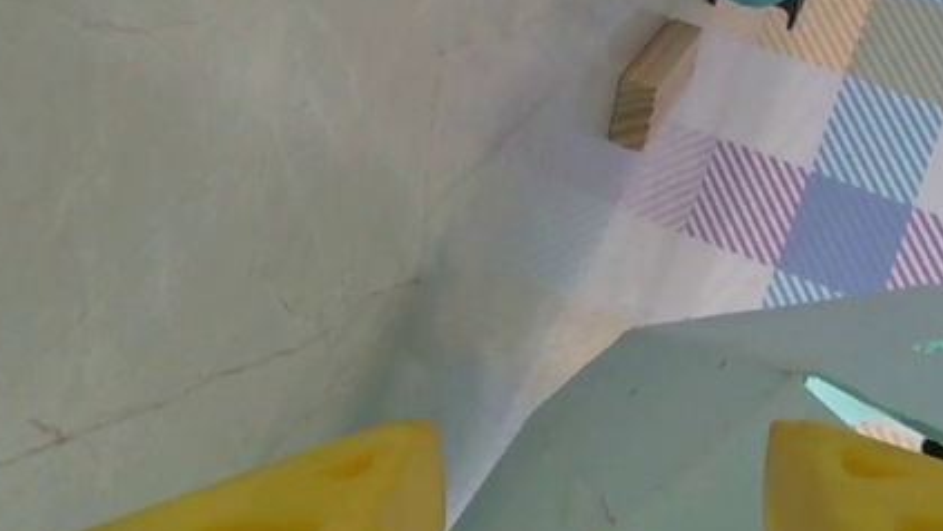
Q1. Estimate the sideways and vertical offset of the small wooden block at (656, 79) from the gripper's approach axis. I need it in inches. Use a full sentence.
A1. In the tool frame, pointing the fingers straight at the small wooden block at (656, 79) calls for a shift of 0.9 in right and 1.9 in down.

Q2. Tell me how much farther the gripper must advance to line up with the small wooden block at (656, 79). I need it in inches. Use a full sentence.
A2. In the pointing direction, the distance still to close between the jaws and the small wooden block at (656, 79) is 9.0 in.

